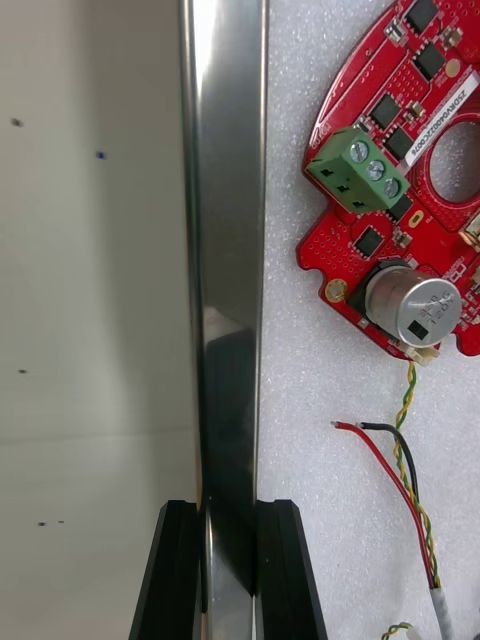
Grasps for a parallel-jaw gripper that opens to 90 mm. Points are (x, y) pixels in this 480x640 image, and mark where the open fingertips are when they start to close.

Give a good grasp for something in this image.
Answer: [[370, 356], [440, 242]]

